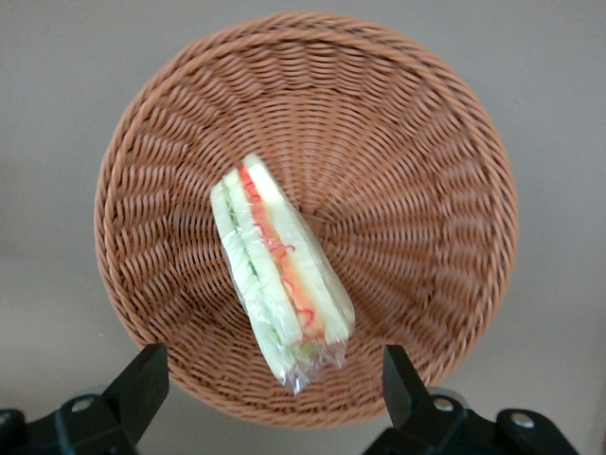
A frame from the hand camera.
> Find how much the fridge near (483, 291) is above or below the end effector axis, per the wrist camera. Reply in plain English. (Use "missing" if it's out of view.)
missing
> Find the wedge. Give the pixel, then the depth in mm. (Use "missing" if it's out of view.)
(281, 279), 212 millimetres
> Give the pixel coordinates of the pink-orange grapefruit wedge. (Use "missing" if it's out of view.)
missing
